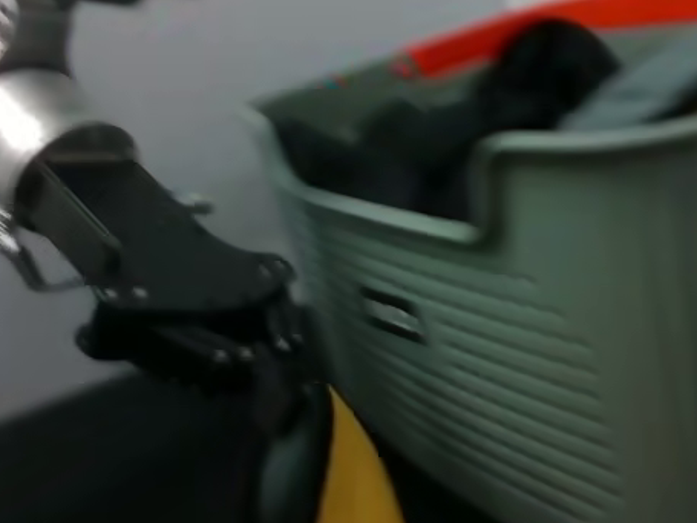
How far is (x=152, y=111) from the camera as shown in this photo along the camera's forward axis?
2.305 ft

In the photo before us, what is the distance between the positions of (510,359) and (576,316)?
0.050 m

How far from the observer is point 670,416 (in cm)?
29.1

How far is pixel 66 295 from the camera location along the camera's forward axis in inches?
27.86

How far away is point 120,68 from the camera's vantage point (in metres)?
0.687

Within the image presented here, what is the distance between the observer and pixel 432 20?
2.558ft

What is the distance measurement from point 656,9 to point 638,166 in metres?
0.362

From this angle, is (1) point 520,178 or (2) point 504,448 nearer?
(1) point 520,178

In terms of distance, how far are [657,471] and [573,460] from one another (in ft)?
0.126

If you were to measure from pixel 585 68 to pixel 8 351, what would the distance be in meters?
0.453

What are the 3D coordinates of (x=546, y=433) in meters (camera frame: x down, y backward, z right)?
(0.065, -0.347, 0.075)

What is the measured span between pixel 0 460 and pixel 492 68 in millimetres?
418

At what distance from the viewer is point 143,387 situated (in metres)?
0.700

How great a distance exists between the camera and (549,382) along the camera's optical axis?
0.330 meters

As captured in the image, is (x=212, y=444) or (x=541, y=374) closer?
(x=541, y=374)

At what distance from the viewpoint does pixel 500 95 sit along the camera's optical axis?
52.0 cm

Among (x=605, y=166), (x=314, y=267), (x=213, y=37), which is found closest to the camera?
(x=605, y=166)

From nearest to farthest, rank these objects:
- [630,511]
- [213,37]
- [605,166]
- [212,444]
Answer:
[605,166] → [630,511] → [212,444] → [213,37]

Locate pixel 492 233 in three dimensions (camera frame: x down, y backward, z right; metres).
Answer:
(-0.010, -0.318, 0.050)

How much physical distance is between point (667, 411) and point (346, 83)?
34.9 centimetres

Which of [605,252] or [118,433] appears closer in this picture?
[605,252]

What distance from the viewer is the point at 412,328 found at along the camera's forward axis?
0.405 metres

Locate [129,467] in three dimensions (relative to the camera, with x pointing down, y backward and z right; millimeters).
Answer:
(127, -586, -134)
